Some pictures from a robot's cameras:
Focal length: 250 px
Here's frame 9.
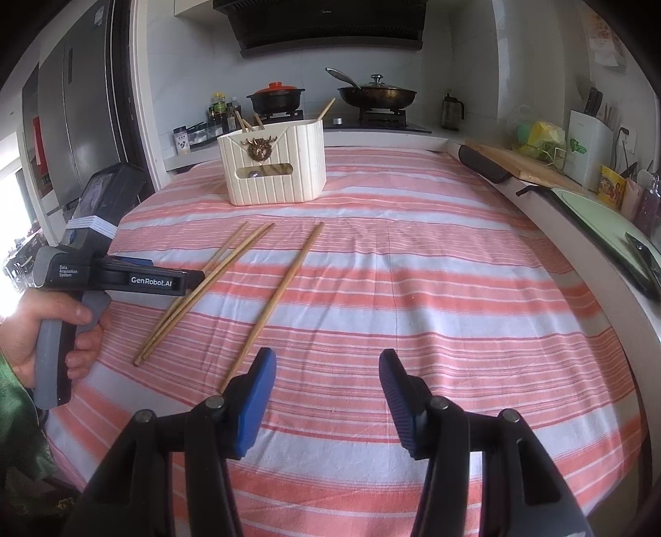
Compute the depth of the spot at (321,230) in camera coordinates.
317 millimetres
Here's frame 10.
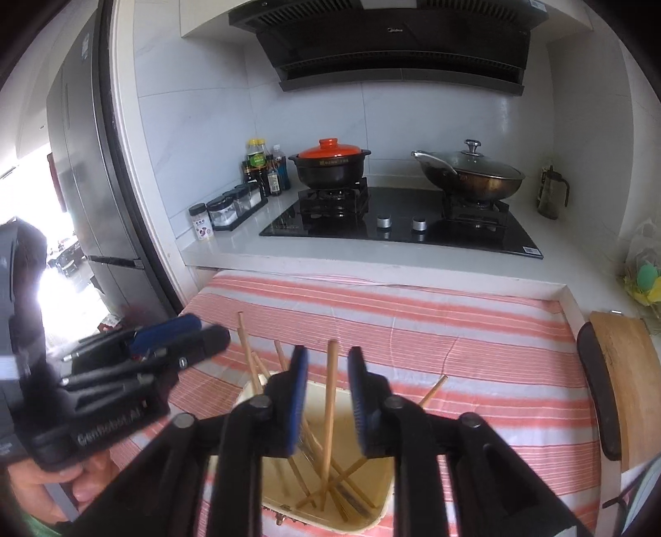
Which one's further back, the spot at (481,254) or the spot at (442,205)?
the spot at (442,205)
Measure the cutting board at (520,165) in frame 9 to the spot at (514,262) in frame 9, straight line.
295 millimetres
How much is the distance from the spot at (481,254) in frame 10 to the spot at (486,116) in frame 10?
625 millimetres
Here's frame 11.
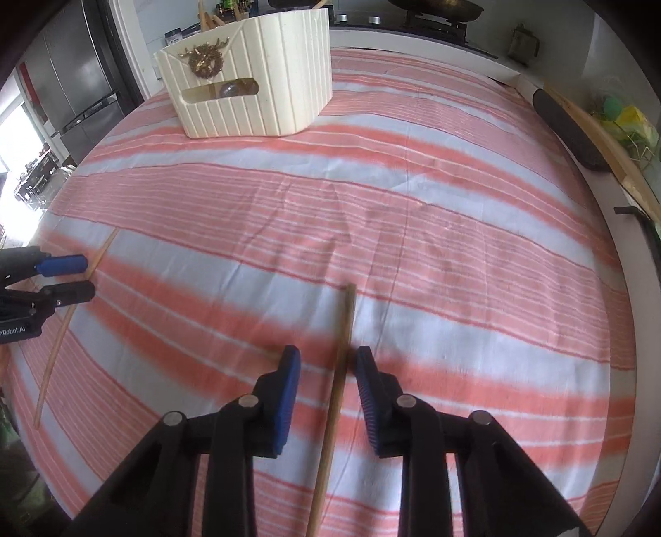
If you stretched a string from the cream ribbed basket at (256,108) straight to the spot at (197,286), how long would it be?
167 millimetres
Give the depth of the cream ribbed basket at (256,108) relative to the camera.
183 millimetres
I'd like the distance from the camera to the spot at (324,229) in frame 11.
159 millimetres
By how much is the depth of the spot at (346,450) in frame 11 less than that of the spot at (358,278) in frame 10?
438 millimetres
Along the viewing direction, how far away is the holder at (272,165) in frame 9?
355 millimetres
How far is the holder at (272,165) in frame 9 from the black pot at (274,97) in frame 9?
735 millimetres
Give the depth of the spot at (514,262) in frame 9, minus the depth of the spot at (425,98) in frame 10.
-444 millimetres
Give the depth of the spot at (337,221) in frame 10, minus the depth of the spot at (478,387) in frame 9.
543 millimetres
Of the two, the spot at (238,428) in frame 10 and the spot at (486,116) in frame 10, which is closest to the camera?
the spot at (238,428) in frame 10
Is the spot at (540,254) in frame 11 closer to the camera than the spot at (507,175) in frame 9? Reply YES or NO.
YES
